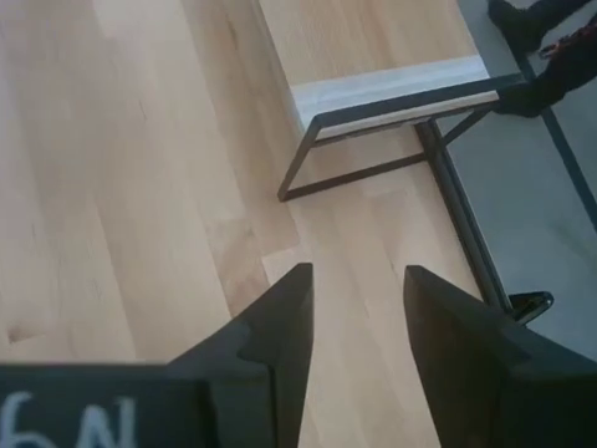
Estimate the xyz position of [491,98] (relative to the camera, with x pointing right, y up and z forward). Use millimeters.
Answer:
(173, 112, 348)

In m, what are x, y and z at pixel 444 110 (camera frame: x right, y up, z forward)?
(0.124, 0.096, 0.333)

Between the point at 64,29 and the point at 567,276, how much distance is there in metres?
1.679

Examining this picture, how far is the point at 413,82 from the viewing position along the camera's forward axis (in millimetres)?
343

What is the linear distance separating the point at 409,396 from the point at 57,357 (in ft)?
1.127

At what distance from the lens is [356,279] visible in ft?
1.457

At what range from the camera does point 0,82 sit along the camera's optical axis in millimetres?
417

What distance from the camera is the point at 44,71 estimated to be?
1.407 feet

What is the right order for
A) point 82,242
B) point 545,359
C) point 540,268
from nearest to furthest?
point 545,359 < point 82,242 < point 540,268

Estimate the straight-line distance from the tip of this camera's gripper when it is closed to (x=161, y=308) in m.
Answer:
0.330

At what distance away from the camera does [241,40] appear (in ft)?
1.600

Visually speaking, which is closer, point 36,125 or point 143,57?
point 36,125

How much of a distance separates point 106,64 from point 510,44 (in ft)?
5.885

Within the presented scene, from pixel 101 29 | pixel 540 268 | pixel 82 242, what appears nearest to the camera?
pixel 82 242

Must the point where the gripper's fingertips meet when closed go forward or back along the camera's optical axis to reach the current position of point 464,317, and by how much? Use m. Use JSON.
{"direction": "back", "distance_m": 0.035}

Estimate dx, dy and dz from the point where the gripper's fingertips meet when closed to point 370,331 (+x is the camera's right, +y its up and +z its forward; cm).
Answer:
(6.0, -9.8, 32.5)

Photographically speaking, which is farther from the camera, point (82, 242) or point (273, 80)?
point (273, 80)

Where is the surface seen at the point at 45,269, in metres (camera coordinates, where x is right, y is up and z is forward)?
(-0.232, -0.042, 0.384)

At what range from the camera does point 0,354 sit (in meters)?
0.361

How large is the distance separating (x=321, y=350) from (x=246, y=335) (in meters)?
0.369

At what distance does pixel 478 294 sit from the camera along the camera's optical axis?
47.2 cm

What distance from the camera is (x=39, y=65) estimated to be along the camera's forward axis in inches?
16.88

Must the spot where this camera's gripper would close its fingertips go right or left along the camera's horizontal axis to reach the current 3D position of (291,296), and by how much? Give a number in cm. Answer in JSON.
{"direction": "left", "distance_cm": 1.9}

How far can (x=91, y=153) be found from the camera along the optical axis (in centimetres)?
41.9

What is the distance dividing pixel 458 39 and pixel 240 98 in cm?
24.0

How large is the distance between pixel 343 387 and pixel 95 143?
35.6 centimetres

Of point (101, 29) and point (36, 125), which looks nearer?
point (36, 125)
